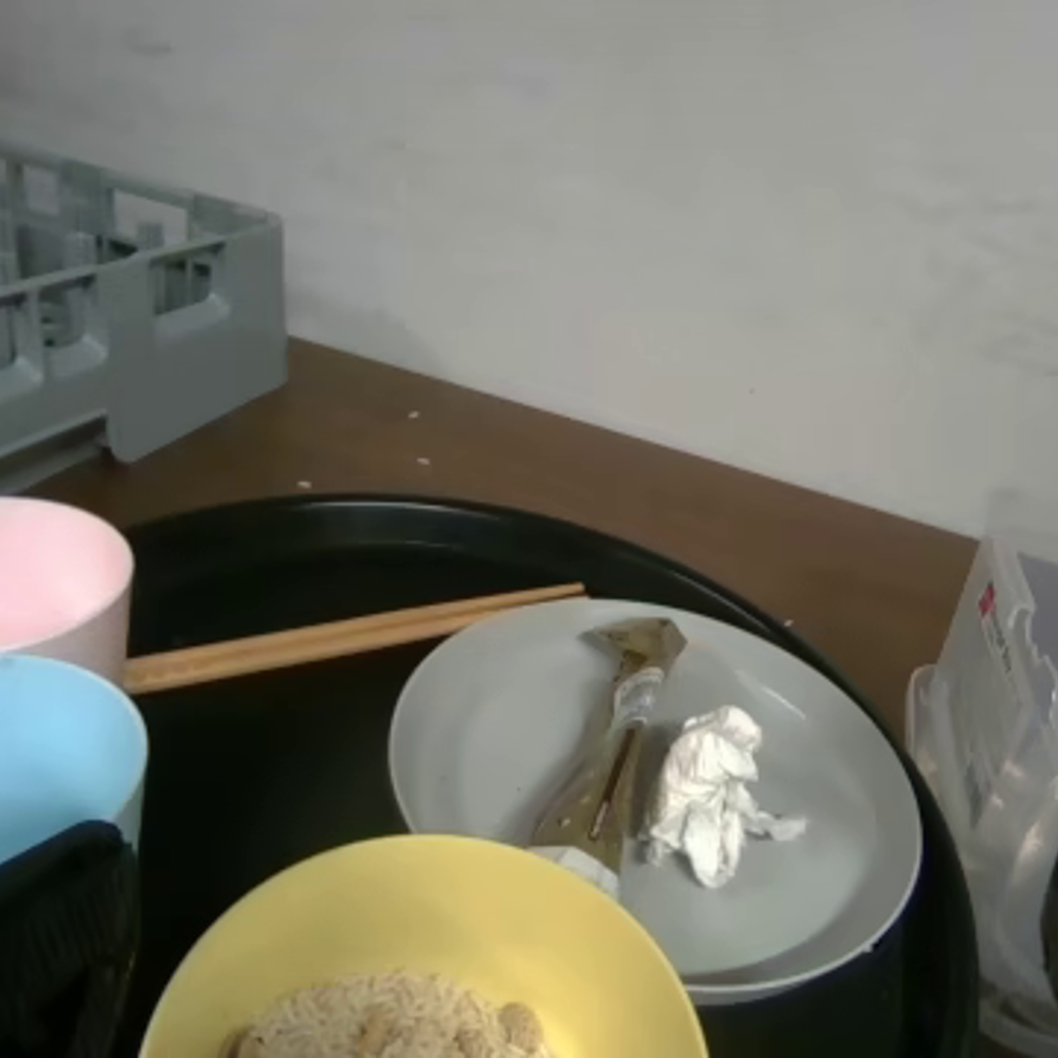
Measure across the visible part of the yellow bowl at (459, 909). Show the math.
Actual size ≈ 10.6 cm
Edge pixels: (198, 946), (653, 946)
Apparent size = 653 − 198 = 455 px
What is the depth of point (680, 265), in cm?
59.0
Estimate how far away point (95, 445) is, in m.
0.475
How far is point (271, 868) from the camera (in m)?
0.290
